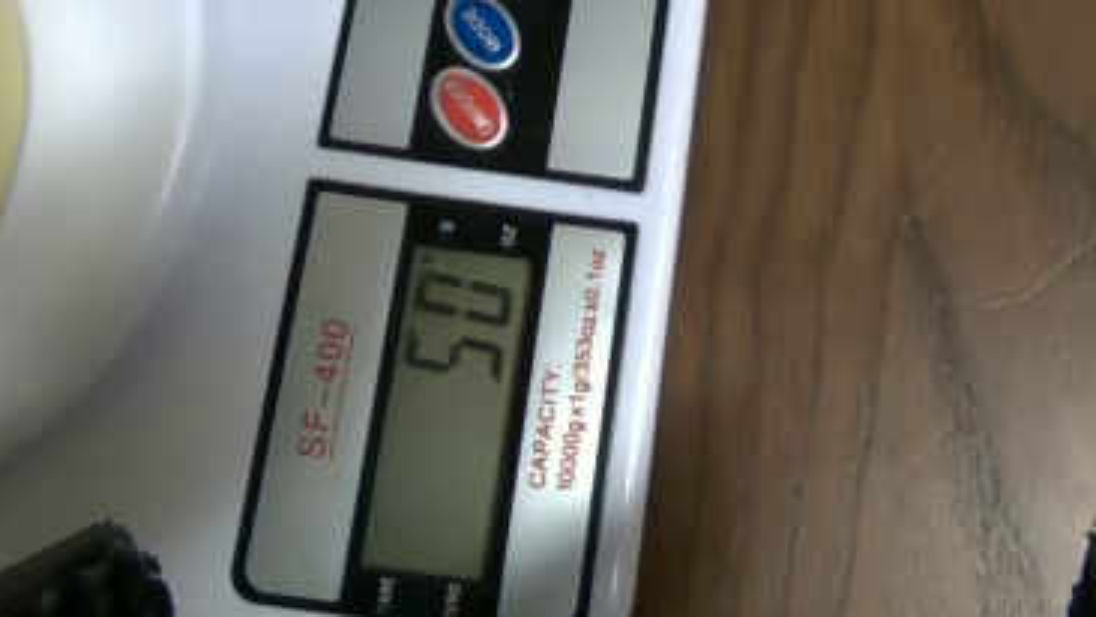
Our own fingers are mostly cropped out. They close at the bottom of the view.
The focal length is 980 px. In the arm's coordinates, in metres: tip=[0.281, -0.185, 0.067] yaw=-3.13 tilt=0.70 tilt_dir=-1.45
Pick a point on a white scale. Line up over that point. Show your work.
White scale: at (288, 351)
Spot straight below the gripper: (657, 552)
Gap right in the picture ≈ -0.059 m
Gap up in the picture ≈ 0.032 m
Picture right, in the arm's axes = (cos(yaw), sin(yaw)) = (cos(-3.13), sin(-3.13)) = (-1.000, -0.012)
Picture up, in the arm's axes = (-sin(yaw), cos(yaw)) = (0.012, -1.000)
Move = gap right · picture right + gap up · picture up = -0.059 · (-1.000, -0.012) + 0.032 · (0.012, -1.000) = (0.059, -0.031) m
New position = tip + move = (0.281, -0.185) + (0.059, -0.031) = (0.340, -0.216) m
Length of the move = √(0.059² + (-0.031)²) = 0.067 m
Lined up already (within 0.02 m)? 0.067 ≥ 0.02, so no
